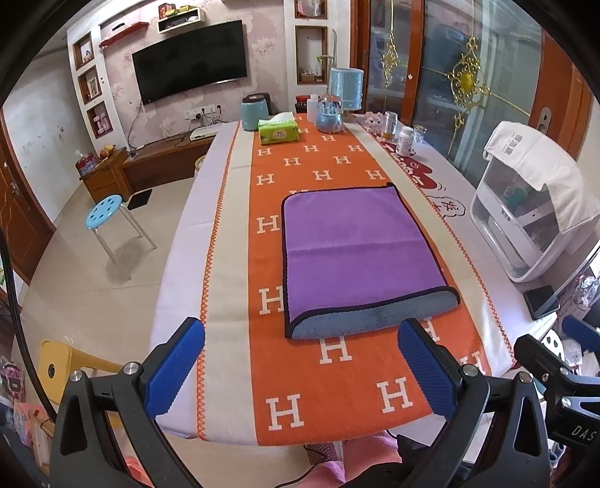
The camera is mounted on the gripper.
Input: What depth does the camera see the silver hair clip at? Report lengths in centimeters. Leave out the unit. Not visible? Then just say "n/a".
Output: n/a
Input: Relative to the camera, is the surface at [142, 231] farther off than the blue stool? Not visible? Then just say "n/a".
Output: Yep.
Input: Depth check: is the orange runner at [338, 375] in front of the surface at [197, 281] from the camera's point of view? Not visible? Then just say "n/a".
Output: Yep.
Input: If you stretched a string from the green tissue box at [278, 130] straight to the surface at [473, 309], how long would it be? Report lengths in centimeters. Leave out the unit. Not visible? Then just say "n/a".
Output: 74.7
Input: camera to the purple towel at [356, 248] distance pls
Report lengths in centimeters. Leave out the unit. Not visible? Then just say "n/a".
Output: 42.0
